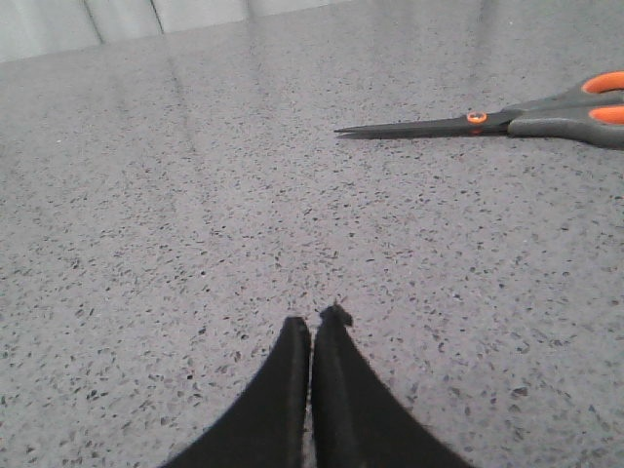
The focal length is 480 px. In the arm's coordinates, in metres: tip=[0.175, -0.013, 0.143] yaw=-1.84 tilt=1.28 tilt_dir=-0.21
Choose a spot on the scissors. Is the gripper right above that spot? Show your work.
Scissors: at (586, 114)
Going straight down, the gripper lands at: (330, 435)
Gap right in the picture ~ 0.137 m
Gap up in the picture ~ 0.156 m
Picture right, in the arm's axes = (cos(yaw), sin(yaw)) = (cos(-1.84), sin(-1.84)) = (-0.266, -0.964)
Picture up, in the arm's axes = (-sin(yaw), cos(yaw)) = (0.964, -0.266)
Move = gap right * picture right + gap up * picture up = 0.137 * (-0.266, -0.964) + 0.156 * (0.964, -0.266) = (0.114, -0.174) m
Target = tip + move = (0.175, -0.013) + (0.114, -0.174) = (0.289, -0.187) m
Distance to move = sqrt(0.114**2 + (-0.174)**2) = 0.208 m
Lined up (within 0.02 m)? 0.208 >= 0.02, so no
